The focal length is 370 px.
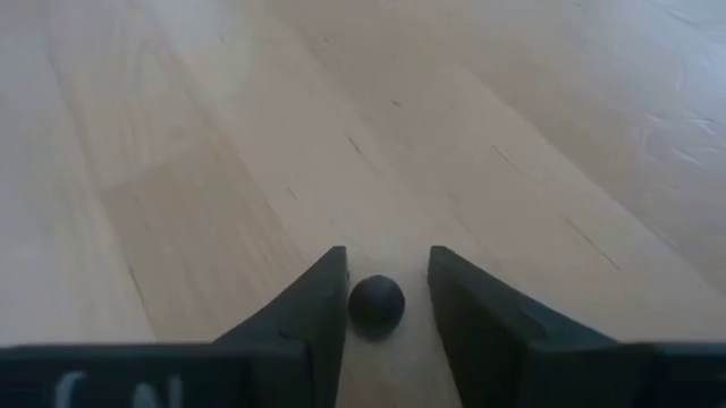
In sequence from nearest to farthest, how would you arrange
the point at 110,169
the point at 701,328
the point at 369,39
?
the point at 701,328
the point at 110,169
the point at 369,39

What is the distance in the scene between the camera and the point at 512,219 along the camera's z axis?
0.106m

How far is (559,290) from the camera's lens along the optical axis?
0.318 feet

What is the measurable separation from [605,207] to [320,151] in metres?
0.086

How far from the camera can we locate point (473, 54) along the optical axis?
5.24 inches

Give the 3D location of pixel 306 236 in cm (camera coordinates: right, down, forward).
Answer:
(-1.6, 1.0, 10.4)

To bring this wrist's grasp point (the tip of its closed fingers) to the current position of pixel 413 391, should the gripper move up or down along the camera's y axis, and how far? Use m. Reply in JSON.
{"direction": "down", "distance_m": 0.026}

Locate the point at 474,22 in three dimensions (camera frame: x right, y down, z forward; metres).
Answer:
(0.042, -0.069, 0.140)

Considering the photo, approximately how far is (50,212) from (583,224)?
0.156 m

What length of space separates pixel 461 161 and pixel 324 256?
0.173 feet

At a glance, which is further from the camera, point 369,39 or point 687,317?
point 369,39

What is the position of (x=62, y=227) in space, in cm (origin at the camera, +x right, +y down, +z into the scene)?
(-8.8, 0.7, 10.7)

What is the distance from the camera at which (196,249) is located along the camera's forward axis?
0.338 feet

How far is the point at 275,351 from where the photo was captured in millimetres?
39

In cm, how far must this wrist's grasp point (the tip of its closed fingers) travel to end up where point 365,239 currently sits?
1.4

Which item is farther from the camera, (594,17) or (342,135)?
(594,17)

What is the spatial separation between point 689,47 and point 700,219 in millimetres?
71

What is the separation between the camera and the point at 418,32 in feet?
0.454

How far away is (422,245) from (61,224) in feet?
0.344

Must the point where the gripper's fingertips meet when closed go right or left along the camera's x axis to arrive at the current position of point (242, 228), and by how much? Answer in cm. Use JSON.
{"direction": "left", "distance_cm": 4.5}

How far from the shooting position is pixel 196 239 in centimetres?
10.4

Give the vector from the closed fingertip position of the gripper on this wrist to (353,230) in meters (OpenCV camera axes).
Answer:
(-0.014, -0.011, -0.004)

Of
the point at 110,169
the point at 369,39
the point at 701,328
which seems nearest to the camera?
the point at 701,328

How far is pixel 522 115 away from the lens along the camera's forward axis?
12.1 centimetres

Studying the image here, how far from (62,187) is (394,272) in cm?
10.4

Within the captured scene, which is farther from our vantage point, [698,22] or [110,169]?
[698,22]

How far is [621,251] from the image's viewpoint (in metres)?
0.101
